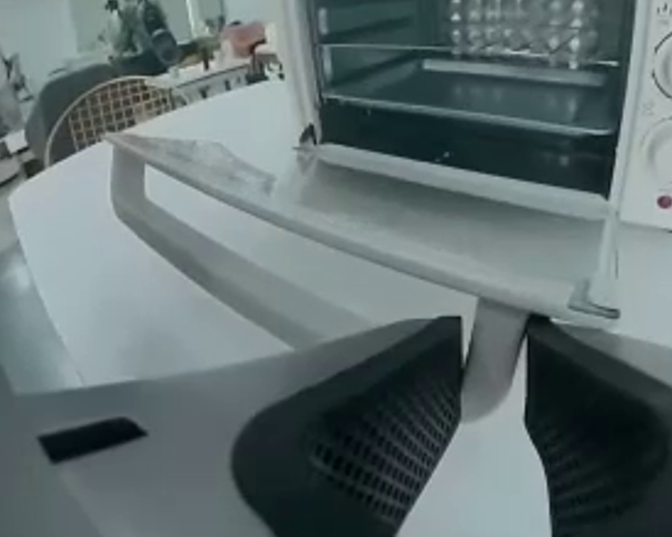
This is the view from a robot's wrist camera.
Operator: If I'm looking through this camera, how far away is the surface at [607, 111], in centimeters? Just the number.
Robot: 20.9
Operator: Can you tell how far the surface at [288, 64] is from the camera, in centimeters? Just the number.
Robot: 37.7
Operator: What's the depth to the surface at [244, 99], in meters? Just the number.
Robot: 0.763
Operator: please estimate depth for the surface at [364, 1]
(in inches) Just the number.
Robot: 14.0
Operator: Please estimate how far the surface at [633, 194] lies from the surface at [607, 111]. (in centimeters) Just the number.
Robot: 7.1
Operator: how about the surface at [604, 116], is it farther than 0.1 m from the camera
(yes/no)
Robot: yes
